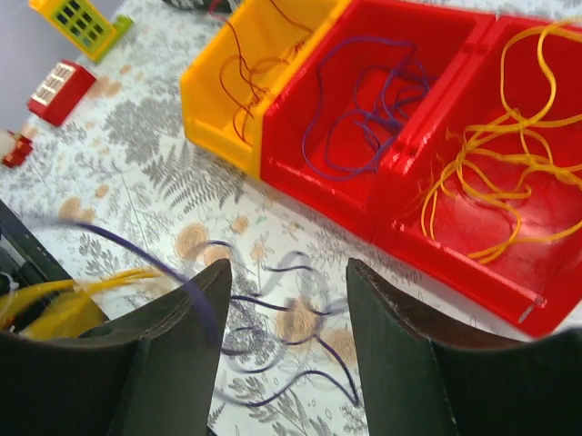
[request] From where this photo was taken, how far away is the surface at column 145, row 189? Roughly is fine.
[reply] 43 cm
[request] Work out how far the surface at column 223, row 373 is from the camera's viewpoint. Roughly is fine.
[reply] 30 cm
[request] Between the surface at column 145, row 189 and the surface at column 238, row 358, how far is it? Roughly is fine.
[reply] 24 cm
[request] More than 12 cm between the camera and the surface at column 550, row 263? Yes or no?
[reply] yes
